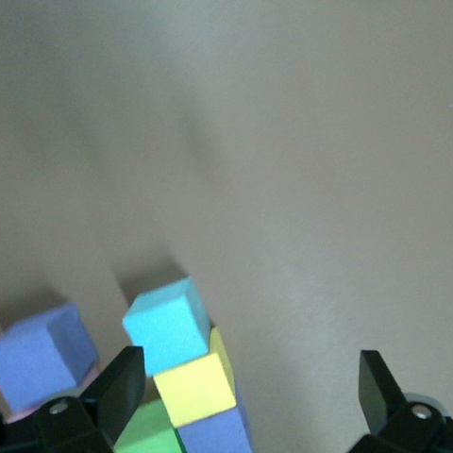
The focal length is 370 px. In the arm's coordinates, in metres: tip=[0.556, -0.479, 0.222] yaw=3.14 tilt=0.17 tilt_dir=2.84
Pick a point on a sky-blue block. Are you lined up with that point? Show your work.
Sky-blue block: at (166, 321)
Going straight down, the gripper lands at: (230, 260)
Gap right in the image: about -0.059 m
Gap up in the image: about -0.035 m
Image right, in the arm's axes = (cos(yaw), sin(yaw)) = (cos(3.14), sin(3.14)) = (-1.000, 0.002)
Image up, in the arm's axes = (-sin(yaw), cos(yaw)) = (-0.002, -1.000)
Move = gap right * image right + gap up * image up = -0.059 * (-1.000, 0.002) + (-0.035) * (-0.002, -1.000) = (0.059, 0.035) m
New position = tip + move = (0.556, -0.479) + (0.059, 0.035) = (0.615, -0.444) m
Length of the move = sqrt(0.059^2 + 0.035^2) = 0.069 m
Lined up (within 0.02 m)? 0.069 >= 0.02, so no
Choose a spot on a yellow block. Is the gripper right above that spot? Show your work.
Yellow block: at (195, 389)
Going straight down, the gripper lands at: (230, 260)
Gap right in the image: about -0.038 m
Gap up in the image: about -0.102 m
Image right, in the arm's axes = (cos(yaw), sin(yaw)) = (cos(3.14), sin(3.14)) = (-1.000, 0.002)
Image up, in the arm's axes = (-sin(yaw), cos(yaw)) = (-0.002, -1.000)
Move = gap right * image right + gap up * image up = -0.038 * (-1.000, 0.002) + (-0.102) * (-0.002, -1.000) = (0.038, 0.102) m
New position = tip + move = (0.556, -0.479) + (0.038, 0.102) = (0.594, -0.377) m
Length of the move = sqrt(0.038^2 + 0.102^2) = 0.109 m
Lined up (within 0.02 m)? 0.109 >= 0.02, so no
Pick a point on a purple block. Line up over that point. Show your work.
Purple block: at (223, 433)
Going straight down, the gripper lands at: (230, 260)
Gap right in the image: about -0.016 m
Gap up in the image: about -0.153 m
Image right, in the arm's axes = (cos(yaw), sin(yaw)) = (cos(3.14), sin(3.14)) = (-1.000, 0.002)
Image up, in the arm's axes = (-sin(yaw), cos(yaw)) = (-0.002, -1.000)
Move = gap right * image right + gap up * image up = -0.016 * (-1.000, 0.002) + (-0.153) * (-0.002, -1.000) = (0.016, 0.153) m
New position = tip + move = (0.556, -0.479) + (0.016, 0.153) = (0.572, -0.326) m
Length of the move = sqrt(0.016^2 + 0.153^2) = 0.154 m
Lined up to begin with (within 0.02 m)? 0.154 >= 0.02, so no
